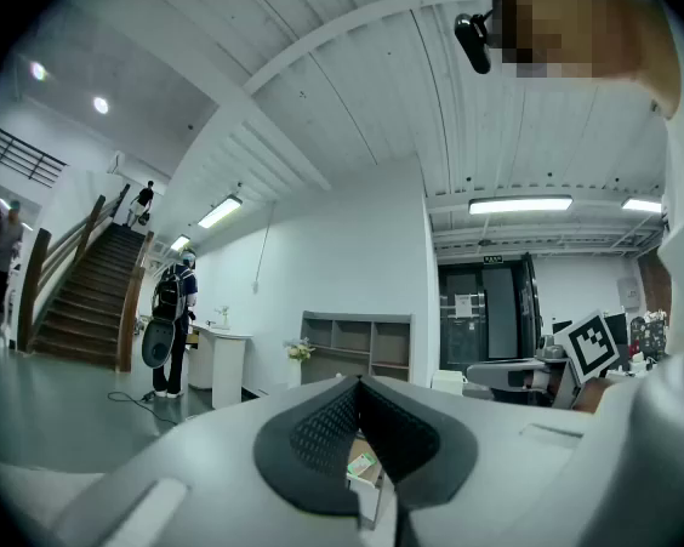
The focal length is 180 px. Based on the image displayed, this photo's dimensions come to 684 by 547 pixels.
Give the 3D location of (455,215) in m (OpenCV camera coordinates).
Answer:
(1.541, -0.825, 2.202)

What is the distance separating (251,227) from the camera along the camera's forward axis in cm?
265.9

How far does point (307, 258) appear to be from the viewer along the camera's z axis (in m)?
1.802

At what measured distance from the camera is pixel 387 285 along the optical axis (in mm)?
1293

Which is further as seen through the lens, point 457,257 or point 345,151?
point 457,257

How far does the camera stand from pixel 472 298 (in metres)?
3.023

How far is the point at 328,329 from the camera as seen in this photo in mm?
1423

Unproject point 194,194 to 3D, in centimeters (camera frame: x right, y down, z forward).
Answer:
(-225.4, -122.4, 230.7)

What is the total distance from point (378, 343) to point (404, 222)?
0.947 metres

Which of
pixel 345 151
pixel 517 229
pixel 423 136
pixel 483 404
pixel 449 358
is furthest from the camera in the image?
pixel 449 358

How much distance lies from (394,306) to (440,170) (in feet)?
5.135

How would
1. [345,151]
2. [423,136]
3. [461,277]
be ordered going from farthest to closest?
[461,277] > [345,151] > [423,136]

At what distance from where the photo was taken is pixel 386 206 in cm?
152.0

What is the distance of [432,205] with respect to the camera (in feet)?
6.615

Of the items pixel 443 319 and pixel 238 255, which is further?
pixel 443 319

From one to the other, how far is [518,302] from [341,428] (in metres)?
4.132

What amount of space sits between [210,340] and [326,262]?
1385 mm

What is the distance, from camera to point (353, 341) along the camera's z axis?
1.291 meters

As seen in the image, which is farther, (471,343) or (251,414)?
(471,343)

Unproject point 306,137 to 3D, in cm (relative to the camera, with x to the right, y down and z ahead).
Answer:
(-35.7, -130.4, 154.3)

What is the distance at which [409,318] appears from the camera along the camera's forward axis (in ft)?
3.469

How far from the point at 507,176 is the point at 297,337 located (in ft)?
9.022

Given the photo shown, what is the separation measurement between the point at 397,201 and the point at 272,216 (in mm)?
1723
